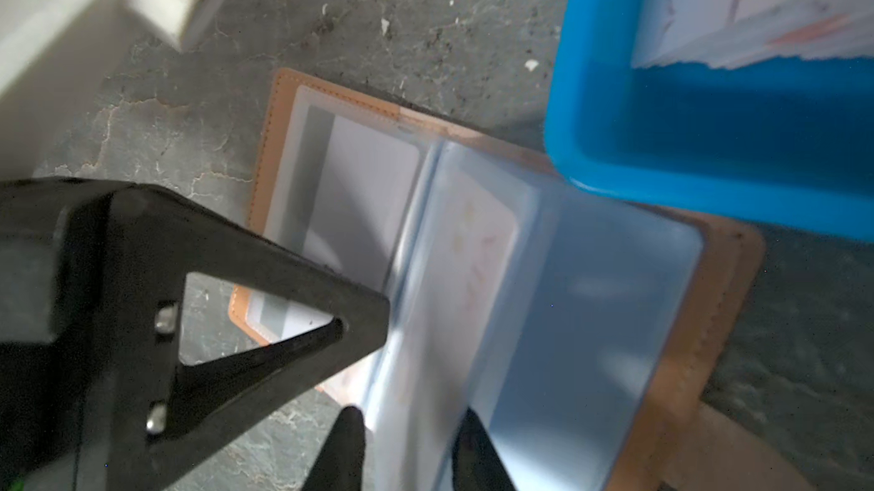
Operator: lateral offset of the open holder located at (679, 364) from the gripper fingers? Report lengths in cm.
Robot: Right: 6.4 cm.
Operator: Quick check: fingertips to the open holder located at (679, 364), along the approach axis, how far? Report lengths in cm.
Robot: 1.2 cm.
